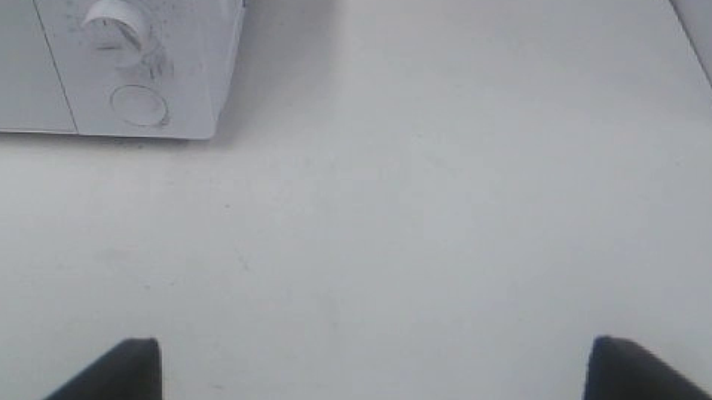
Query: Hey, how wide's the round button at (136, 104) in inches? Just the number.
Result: 1.4
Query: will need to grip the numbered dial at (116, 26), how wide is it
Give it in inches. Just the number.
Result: 1.4
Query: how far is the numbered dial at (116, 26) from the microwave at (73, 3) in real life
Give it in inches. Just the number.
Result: 1.3
